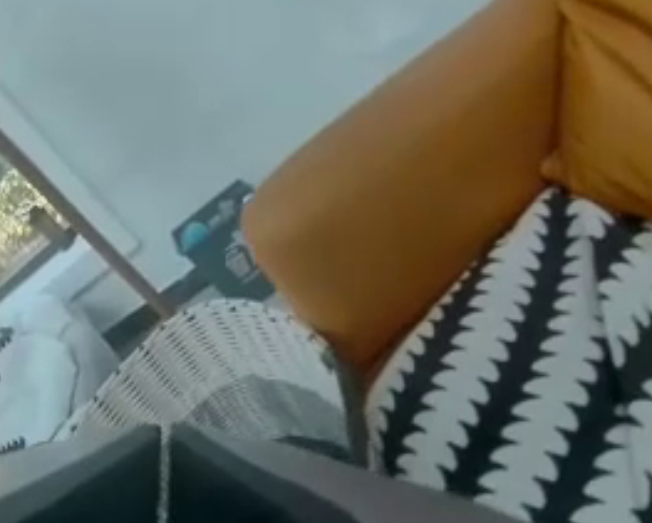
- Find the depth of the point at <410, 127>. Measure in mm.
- 297 mm.
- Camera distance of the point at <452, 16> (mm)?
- 898 mm.
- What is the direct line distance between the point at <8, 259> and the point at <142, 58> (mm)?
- 999 mm.
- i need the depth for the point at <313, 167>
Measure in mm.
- 301 mm.
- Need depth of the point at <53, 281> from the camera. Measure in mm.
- 974 mm.
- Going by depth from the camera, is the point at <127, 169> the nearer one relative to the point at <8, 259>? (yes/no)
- Yes.
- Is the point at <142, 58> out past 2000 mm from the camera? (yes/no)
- No.
